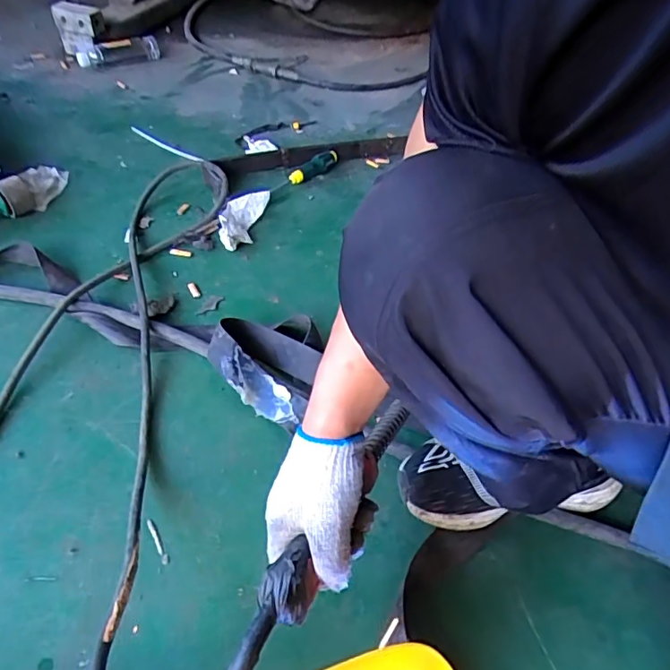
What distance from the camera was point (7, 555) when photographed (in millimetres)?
547

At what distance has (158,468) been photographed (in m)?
0.62

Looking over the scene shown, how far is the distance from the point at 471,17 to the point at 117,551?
23.07 inches

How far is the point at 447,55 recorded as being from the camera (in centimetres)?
27.8

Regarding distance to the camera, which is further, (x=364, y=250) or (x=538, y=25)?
(x=364, y=250)

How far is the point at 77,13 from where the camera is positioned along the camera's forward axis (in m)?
1.31

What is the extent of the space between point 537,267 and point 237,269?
66.6 cm

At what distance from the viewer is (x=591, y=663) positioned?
0.52m

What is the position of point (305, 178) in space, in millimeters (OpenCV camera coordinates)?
(-59, -317, 1044)

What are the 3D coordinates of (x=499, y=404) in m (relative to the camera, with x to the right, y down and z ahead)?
(0.091, 0.039, 0.286)

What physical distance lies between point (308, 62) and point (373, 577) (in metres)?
1.33

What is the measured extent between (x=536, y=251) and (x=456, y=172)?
0.06 metres

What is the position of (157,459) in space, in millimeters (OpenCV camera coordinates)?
(-217, 152, 627)

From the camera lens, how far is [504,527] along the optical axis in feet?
1.96

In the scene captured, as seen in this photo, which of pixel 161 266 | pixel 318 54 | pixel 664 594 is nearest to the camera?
pixel 664 594

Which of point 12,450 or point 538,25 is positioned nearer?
point 538,25

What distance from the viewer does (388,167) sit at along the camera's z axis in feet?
3.78

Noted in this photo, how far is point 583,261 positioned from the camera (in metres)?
0.27

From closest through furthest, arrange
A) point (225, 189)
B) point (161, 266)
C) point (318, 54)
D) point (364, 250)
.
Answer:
point (364, 250) → point (161, 266) → point (225, 189) → point (318, 54)

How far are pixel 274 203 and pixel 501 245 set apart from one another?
2.605ft

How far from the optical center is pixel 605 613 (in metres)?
0.56

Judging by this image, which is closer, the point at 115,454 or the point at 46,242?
the point at 115,454

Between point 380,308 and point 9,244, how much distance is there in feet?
2.53
